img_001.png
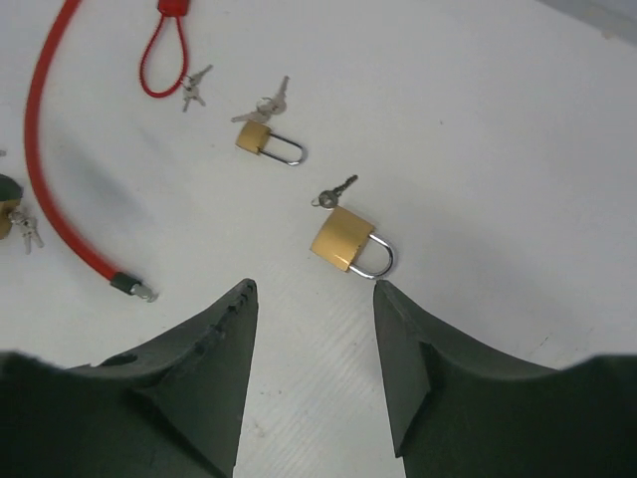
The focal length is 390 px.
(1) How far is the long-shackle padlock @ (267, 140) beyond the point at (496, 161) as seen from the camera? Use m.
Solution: approx. 0.058 meters
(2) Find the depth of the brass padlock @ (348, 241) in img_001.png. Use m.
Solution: approx. 0.339 meters
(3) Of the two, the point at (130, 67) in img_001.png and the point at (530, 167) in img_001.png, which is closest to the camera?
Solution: the point at (530, 167) in img_001.png
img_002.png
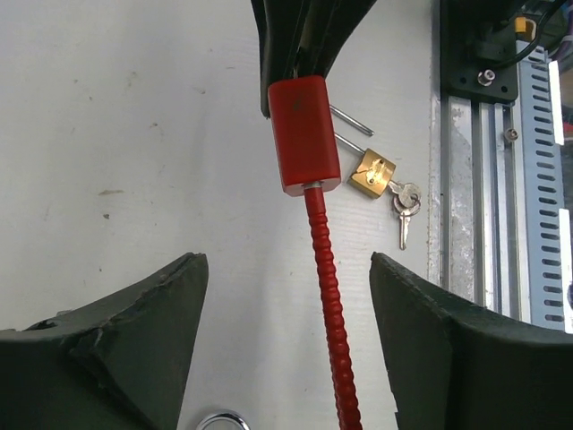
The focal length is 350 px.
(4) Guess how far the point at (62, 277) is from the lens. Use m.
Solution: approx. 0.220 meters
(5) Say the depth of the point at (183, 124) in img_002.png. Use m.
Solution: approx. 0.253 meters
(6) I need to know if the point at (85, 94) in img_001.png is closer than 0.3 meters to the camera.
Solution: no
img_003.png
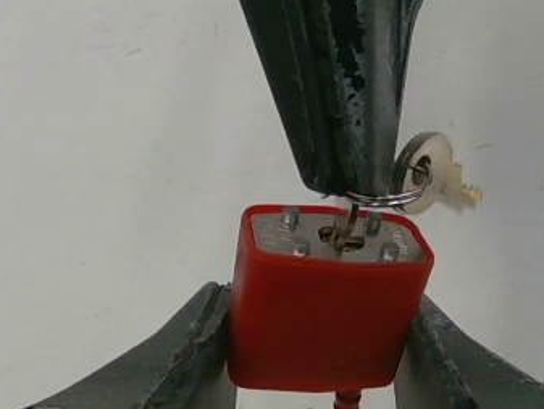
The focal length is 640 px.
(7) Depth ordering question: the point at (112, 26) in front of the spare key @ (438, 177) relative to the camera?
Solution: no
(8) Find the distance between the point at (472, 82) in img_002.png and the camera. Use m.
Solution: approx. 0.299 meters
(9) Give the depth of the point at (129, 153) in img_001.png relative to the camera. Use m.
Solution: approx. 0.439 meters
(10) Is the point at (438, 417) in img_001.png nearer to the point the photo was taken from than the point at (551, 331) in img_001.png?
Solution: yes
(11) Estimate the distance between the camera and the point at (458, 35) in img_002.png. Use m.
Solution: approx. 0.306 meters
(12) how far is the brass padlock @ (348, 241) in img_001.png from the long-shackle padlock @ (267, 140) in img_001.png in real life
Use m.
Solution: approx. 0.141 meters
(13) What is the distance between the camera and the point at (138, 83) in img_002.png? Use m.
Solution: approx. 0.254 meters
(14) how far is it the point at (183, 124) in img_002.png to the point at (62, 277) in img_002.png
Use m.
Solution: approx. 0.129 meters
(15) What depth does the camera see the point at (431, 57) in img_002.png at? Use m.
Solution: approx. 0.305 meters
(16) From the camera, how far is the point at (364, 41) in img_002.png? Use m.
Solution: approx. 0.295 meters
